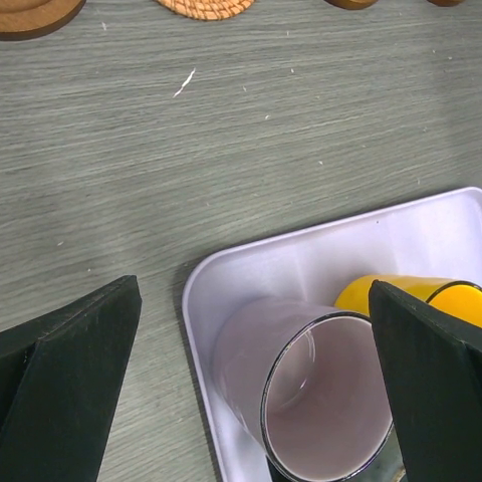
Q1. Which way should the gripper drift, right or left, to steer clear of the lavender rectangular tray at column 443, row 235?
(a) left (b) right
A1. a

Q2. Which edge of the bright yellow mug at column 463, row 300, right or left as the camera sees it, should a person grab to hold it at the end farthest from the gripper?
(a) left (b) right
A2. b

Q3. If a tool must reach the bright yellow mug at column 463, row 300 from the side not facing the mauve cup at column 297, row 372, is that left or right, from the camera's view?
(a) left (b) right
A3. b

